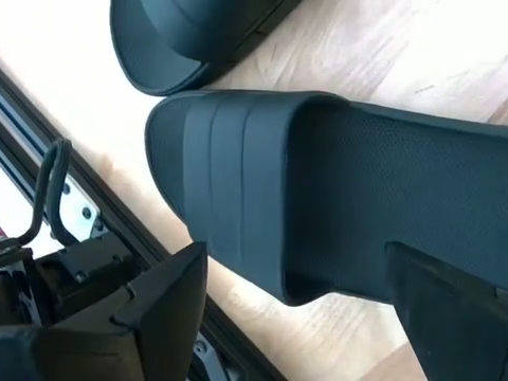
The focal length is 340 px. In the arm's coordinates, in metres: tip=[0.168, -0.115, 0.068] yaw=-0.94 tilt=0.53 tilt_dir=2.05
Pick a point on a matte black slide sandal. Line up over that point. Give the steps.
Matte black slide sandal: pixel (313, 180)
Going straight down, the gripper lands at: (342, 210)
Error right in the picture ≈ -0.013 m
Error up in the picture ≈ 0.012 m
Picture right, in the arm's axes = (cos(yaw), sin(yaw)) = (cos(-0.94), sin(-0.94)) = (0.590, -0.808)
Picture up, in the arm's axes = (-sin(yaw), cos(yaw)) = (0.808, 0.590)
Move = error right · picture right + error up · picture up = -0.013 · (0.590, -0.808) + 0.012 · (0.808, 0.590) = (0.002, 0.018) m
Target = tip + move = (0.168, -0.115) + (0.002, 0.018) = (0.170, -0.097) m
Length of the move = √(0.002² + 0.018²) = 0.018 m
Lined up to begin with (within 0.02 m)? 0.018 < 0.02, so yes
